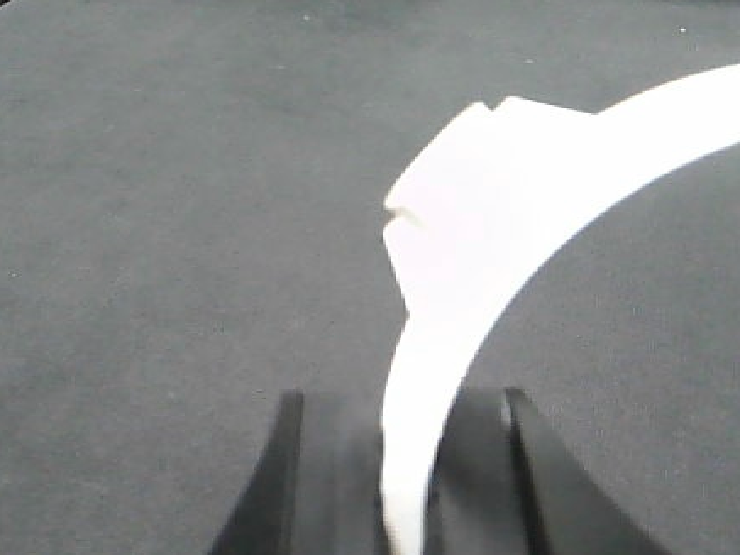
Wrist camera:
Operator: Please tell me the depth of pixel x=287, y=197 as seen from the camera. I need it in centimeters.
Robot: About 68.5cm from the camera.
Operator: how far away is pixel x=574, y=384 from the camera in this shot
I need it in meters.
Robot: I'd estimate 0.508m.
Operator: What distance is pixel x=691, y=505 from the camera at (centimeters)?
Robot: Roughly 43.7cm from the viewpoint.
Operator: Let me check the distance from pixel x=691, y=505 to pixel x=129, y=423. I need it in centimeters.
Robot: They're about 31.8cm apart.
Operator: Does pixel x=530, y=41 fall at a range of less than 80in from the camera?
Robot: Yes.
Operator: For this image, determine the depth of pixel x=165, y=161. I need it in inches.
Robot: Its depth is about 29.1in.
